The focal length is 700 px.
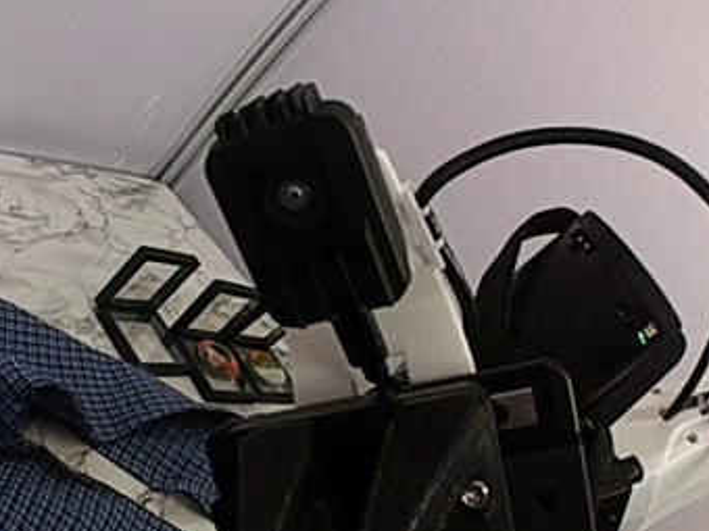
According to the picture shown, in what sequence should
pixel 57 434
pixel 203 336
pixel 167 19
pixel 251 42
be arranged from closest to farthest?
pixel 57 434 < pixel 203 336 < pixel 167 19 < pixel 251 42

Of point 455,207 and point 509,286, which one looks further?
point 455,207

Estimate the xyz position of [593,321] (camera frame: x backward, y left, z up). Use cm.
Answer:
(-22.8, -8.1, -1.8)

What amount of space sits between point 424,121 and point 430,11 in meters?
0.14

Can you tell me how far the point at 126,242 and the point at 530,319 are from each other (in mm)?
540

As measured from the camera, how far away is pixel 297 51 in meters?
0.89

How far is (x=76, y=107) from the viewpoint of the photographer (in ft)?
2.35

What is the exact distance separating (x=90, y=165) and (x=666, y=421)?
0.71 m

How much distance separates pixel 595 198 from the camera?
0.74 m

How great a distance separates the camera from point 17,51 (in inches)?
23.62

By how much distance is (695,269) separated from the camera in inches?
27.17

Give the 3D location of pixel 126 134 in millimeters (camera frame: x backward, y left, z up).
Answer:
(-816, 274, 163)

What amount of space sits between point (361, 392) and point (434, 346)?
0.02m

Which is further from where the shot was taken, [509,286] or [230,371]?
[230,371]

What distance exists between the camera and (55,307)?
1.695 feet

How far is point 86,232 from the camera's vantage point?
64.4 centimetres

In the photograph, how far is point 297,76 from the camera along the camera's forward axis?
34.83 inches

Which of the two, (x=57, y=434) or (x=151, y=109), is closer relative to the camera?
(x=57, y=434)

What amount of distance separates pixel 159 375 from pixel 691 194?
0.56 m

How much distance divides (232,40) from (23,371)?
22.60 inches

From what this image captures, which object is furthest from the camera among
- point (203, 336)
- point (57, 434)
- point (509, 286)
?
point (203, 336)

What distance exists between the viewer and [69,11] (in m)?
0.62

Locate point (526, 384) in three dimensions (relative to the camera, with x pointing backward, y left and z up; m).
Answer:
(-0.175, -0.044, -0.030)
